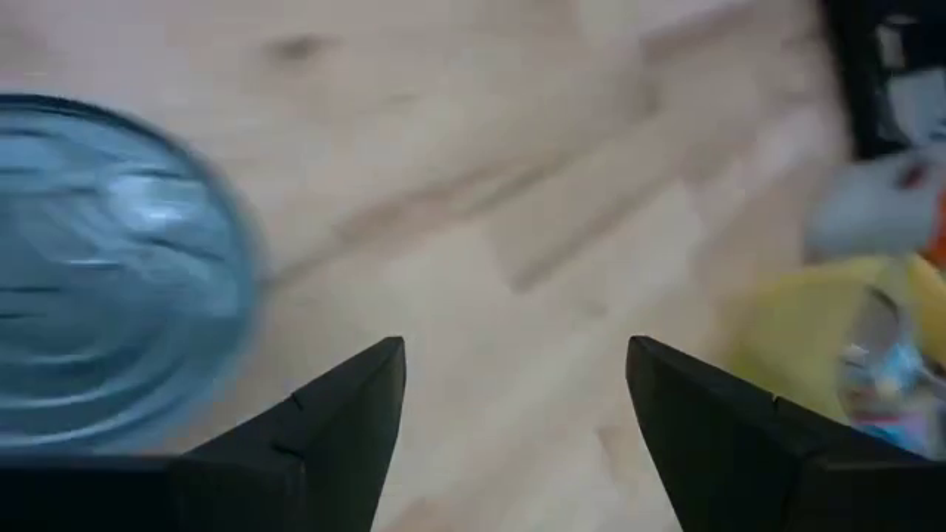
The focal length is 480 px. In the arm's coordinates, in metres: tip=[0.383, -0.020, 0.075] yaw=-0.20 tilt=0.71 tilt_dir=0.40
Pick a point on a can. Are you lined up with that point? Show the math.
Can: at (869, 207)
Going straight down, the gripper lands at: (368, 326)
Gap right in the picture ≈ 0.393 m
Gap up in the picture ≈ 0.075 m
Picture right, in the arm's axes = (cos(yaw), sin(yaw)) = (cos(-0.20), sin(-0.20)) = (0.980, -0.199)
Picture up, in the arm's axes = (-sin(yaw), cos(yaw)) = (0.199, 0.980)
Move = gap right * picture right + gap up * picture up = 0.393 * (0.980, -0.199) + 0.075 * (0.199, 0.980) = (0.400, -0.005) m
New position = tip + move = (0.383, -0.020) + (0.400, -0.005) = (0.783, -0.025) m
Length of the move = sqrt(0.400^2 + (-0.005)^2) = 0.400 m
Lined up (within 0.02 m)? 0.400 >= 0.02, so no
